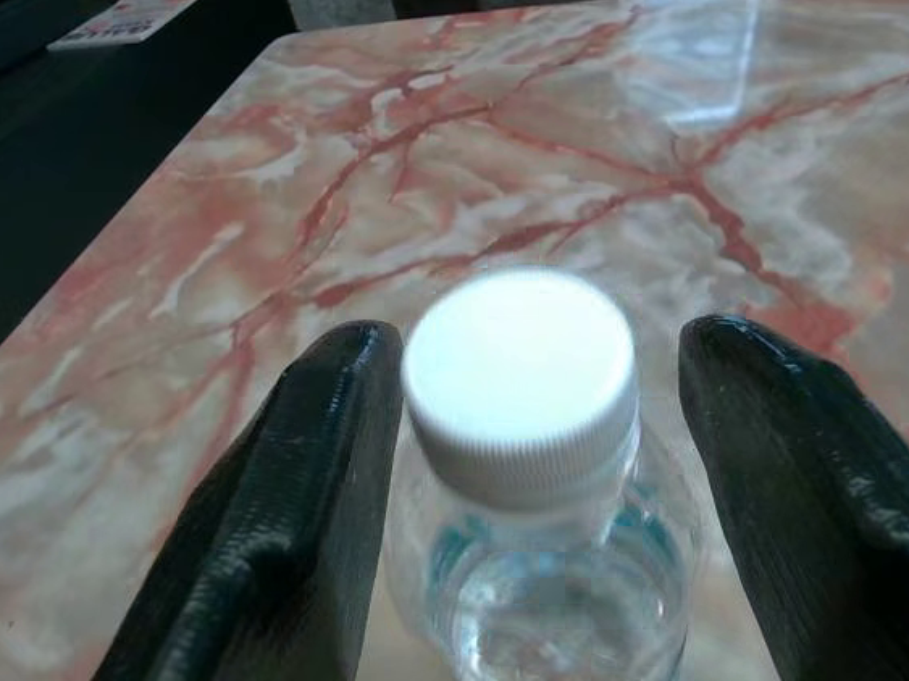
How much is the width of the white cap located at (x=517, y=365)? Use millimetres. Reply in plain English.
The physical width of the white cap located at (x=517, y=365) comes out to 29 millimetres.
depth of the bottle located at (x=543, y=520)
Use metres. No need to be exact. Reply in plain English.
In this image, the depth of the bottle located at (x=543, y=520) is roughly 0.08 metres.
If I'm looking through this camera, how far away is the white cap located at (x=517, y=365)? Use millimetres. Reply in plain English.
The white cap located at (x=517, y=365) is at a depth of 83 millimetres.
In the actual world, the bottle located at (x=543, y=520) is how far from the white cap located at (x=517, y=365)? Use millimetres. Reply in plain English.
The vector from the bottle located at (x=543, y=520) to the white cap located at (x=517, y=365) has a length of 19 millimetres.
